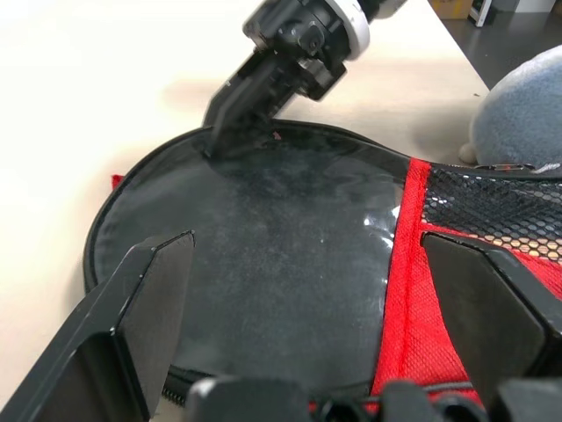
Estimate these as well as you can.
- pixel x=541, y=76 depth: 0.19 m
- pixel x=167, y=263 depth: 0.08 m
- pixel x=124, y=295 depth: 0.06 m
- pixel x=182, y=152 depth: 0.23 m
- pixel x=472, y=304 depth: 0.08 m
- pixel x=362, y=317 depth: 0.15 m
